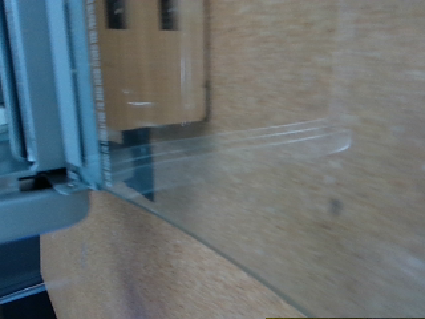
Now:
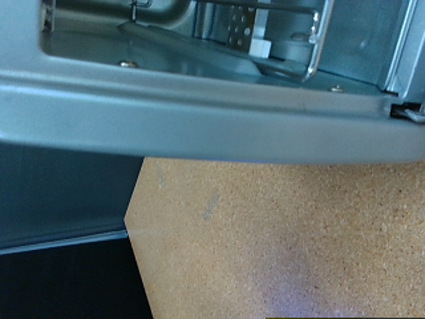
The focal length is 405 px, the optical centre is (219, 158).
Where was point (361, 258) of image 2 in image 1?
[168, 296]
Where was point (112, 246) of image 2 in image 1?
[30, 303]
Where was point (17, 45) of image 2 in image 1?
out of view
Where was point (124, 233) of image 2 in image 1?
[43, 286]
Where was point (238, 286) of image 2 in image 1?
out of view
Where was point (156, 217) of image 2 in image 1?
[56, 268]
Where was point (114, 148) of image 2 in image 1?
out of view
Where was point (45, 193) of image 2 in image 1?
out of view
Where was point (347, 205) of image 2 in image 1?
[151, 244]
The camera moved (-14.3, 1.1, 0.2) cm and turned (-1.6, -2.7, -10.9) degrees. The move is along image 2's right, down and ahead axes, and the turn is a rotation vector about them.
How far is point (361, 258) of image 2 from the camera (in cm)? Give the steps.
Same point in image 1: (168, 296)
Lens distortion: small
Without the rotation = (168, 296) rotated by (1.6, 2.7, 10.9) degrees = (164, 273)
Disparity in x = 164 - 361 = -197 px
Pixels from centre = 164 - 219 = -55 px
Depth = (focal length * move right - pixels from centre * move ahead) / disparity = (405 * (-14.3) - (-55) * 0.2) / (-197) = (-5791.5 - (-11)) / (-197) = -5780.5 / (-197) = 29.3 cm
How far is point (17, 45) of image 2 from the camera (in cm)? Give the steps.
Same point in image 1: out of view, so can't triangulate
Estimated depth: about 11.5 cm
